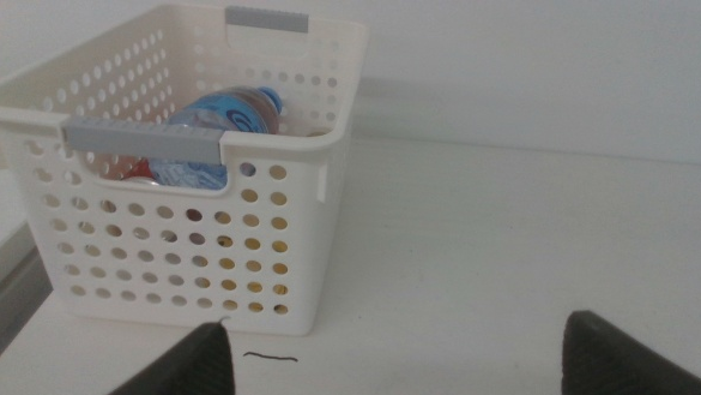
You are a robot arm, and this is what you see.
How far sideways must you move the gripper to be aligned with the bottle in inches?
Answer:
left by 4.1
How far must the end effector move forward until its tips are level with the bottle in inches? Just the number.
Answer:
11.4
